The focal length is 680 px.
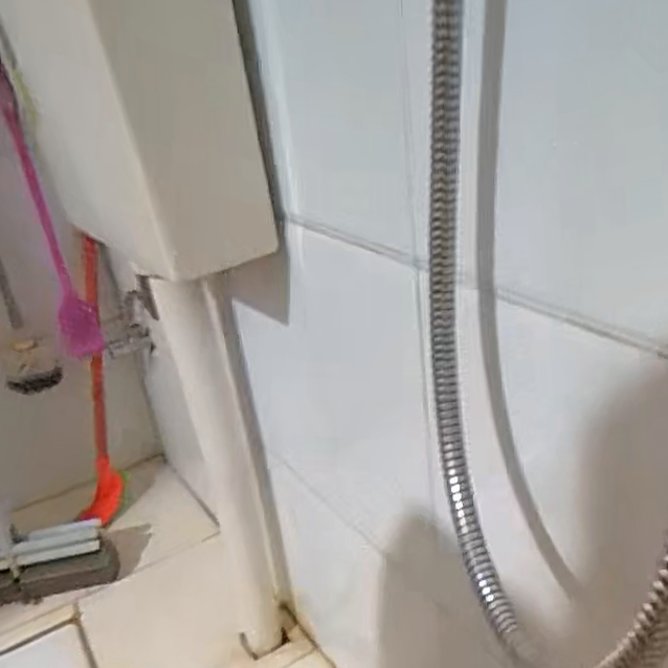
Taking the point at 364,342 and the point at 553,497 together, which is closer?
the point at 553,497

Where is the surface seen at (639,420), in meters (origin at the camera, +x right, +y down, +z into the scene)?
(0.144, 0.041, 0.307)

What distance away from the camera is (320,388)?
59.8cm

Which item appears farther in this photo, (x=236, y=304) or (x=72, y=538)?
(x=72, y=538)

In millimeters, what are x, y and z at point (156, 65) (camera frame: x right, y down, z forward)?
(-155, -237, 627)

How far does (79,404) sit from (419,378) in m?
0.750

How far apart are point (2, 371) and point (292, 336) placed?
0.671 meters

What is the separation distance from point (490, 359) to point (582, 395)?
72mm

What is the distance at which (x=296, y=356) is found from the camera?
611mm

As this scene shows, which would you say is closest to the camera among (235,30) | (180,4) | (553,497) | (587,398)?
(587,398)

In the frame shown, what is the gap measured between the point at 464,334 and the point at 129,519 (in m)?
0.893

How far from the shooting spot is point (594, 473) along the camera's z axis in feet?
1.112

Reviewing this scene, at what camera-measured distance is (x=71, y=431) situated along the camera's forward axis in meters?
1.113

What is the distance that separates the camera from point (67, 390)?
110.3cm

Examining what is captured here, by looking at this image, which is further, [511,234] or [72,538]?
[72,538]

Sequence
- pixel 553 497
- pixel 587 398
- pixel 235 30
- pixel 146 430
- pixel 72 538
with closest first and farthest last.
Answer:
pixel 587 398
pixel 553 497
pixel 235 30
pixel 72 538
pixel 146 430

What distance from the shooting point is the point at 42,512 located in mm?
1125

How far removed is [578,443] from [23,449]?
3.258 ft

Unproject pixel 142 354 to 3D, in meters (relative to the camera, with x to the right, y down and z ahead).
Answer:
(-0.301, 0.034, 1.112)

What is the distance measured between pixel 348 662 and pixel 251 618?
0.179 metres

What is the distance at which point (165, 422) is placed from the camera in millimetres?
1209

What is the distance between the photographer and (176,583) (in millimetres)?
992

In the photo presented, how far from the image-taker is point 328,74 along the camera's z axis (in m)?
0.653
